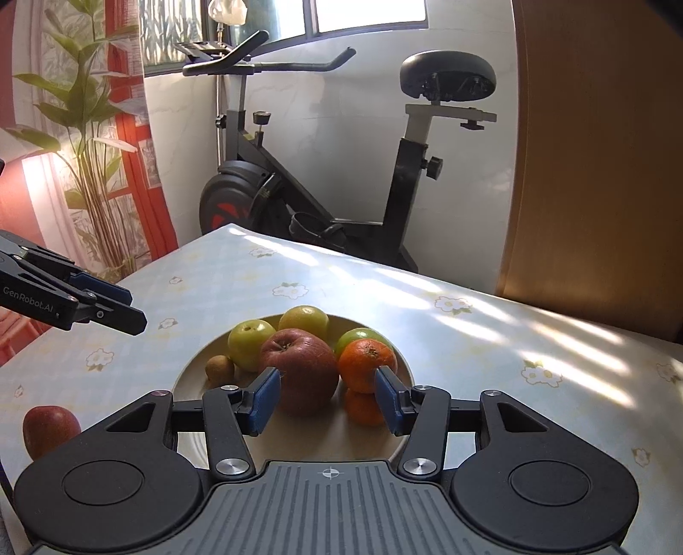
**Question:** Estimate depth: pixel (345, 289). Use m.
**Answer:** That's 0.405 meters.

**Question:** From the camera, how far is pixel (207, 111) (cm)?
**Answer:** 113.3 centimeters or so.

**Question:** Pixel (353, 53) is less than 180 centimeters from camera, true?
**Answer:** yes

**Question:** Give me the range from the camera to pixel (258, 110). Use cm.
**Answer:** 111.7 centimeters, roughly.

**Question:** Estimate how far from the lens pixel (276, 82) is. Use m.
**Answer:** It's 1.014 meters away.

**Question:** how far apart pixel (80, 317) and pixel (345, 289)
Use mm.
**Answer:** 307 millimeters or so.

